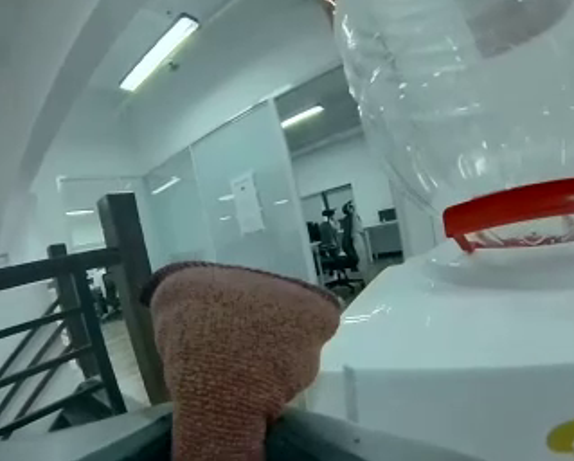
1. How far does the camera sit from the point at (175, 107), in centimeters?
317.1 centimeters
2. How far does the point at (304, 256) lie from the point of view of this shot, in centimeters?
279.6 centimeters
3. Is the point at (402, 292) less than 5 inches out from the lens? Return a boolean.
False
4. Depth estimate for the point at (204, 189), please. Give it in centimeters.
326.5 centimeters
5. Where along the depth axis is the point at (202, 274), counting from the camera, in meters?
0.087 meters
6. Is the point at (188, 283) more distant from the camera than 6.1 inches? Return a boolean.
False
